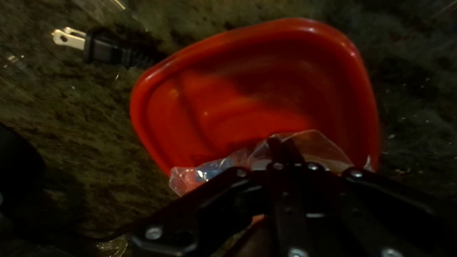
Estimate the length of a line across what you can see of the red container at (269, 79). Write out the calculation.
True size: about 15.1 cm
Edge pixels: (131, 99), (372, 93)
Size in pixels = sqrt((372 - 131)^2 + (99 - 93)^2) = 241 px
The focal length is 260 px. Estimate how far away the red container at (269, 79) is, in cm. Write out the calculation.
Distance = focal length * true size / size in pixels = 260 * 15.1 / 241 = 16.3 cm
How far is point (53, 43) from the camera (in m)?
0.176
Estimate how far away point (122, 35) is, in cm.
16.3
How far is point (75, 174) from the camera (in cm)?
27.3
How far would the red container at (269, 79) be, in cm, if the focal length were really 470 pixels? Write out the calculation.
Distance = focal length * true size / size in pixels = 470 * 15.1 / 241 = 29.4 cm
